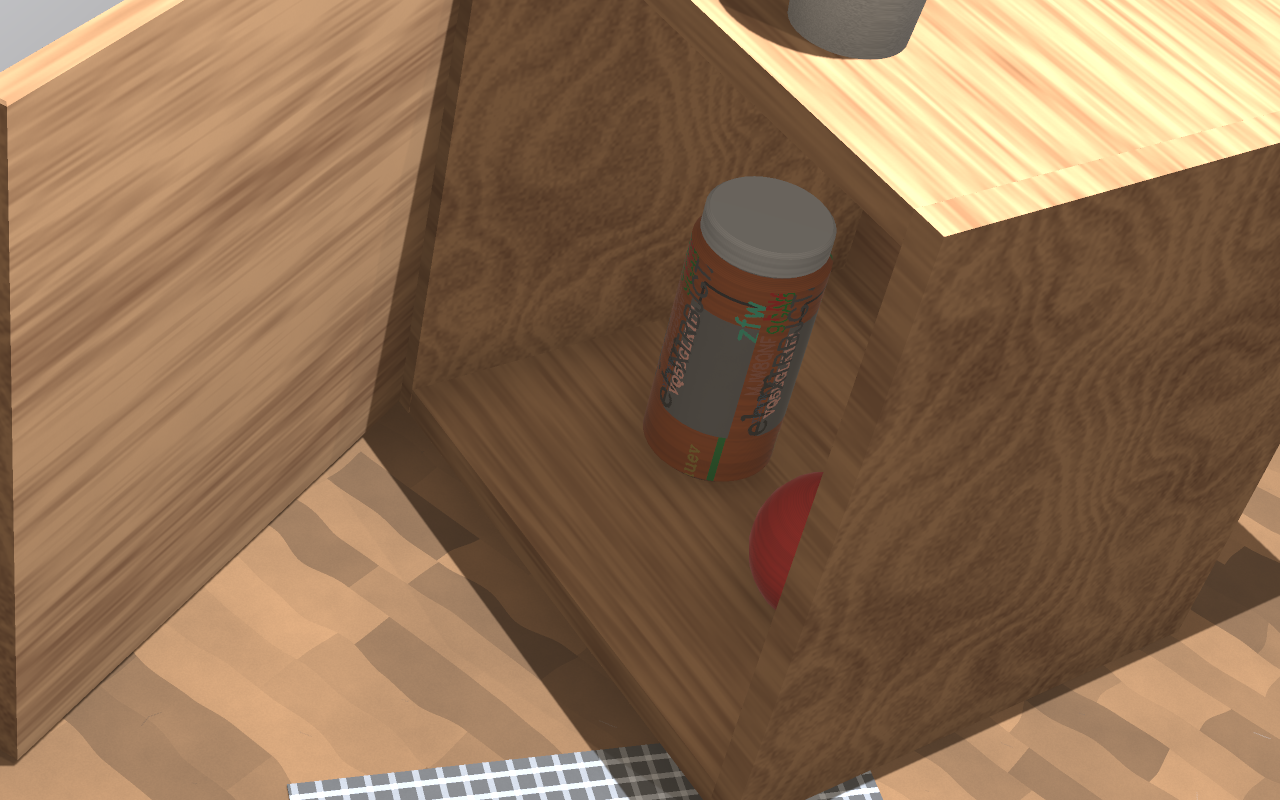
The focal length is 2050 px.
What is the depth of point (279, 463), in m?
0.964
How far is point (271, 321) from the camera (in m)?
0.886
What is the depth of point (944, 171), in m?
0.716
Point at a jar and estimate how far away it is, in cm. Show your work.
Position in the image: (739, 328)
Edges: (696, 477), (781, 180)
Size in pixels = √((781 - 696)² + (477 - 180)²) = 309 px
Actual size ≈ 15.8 cm
Distance from the camera = focal length · actual size / size in pixels = 2050 · 15.8 / 309 = 104.8 cm
